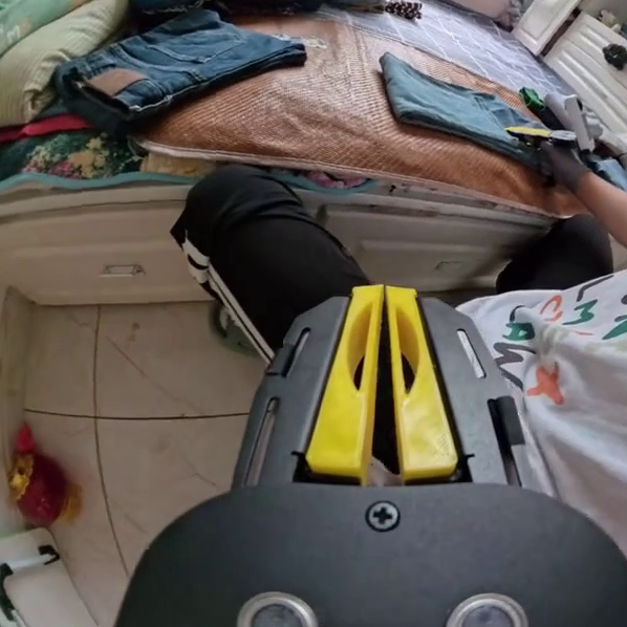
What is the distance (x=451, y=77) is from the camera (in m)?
0.797

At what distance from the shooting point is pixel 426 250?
2.704ft

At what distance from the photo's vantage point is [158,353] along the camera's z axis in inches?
36.97

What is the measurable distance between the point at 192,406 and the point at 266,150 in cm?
78.1

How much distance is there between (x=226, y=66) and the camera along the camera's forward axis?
463mm

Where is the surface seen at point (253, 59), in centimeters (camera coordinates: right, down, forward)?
(-16.7, -53.3, 49.2)

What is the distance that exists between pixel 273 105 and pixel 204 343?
75.2 centimetres

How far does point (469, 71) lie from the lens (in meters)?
0.894

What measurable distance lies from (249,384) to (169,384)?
26.4cm

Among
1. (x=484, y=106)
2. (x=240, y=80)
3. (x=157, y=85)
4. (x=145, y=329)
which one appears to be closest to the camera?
(x=157, y=85)

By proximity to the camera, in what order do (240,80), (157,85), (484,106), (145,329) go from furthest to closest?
(145,329) → (484,106) → (240,80) → (157,85)

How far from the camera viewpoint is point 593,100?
43.53 inches

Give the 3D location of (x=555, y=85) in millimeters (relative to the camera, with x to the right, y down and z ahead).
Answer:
(1807, -1831, 1320)

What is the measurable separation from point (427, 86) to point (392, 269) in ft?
1.924

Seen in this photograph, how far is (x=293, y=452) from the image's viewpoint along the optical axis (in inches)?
2.76

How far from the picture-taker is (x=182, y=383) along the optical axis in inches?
36.29

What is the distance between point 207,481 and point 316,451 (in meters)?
0.960

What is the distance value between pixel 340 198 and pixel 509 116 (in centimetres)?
74.5

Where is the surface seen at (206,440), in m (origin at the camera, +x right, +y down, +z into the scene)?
(-0.349, 0.393, 0.870)

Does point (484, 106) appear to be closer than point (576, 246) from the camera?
No

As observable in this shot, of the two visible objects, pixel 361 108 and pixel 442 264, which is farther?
pixel 442 264

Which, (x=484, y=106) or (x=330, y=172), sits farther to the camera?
(x=484, y=106)

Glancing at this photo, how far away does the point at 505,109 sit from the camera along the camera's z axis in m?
0.708
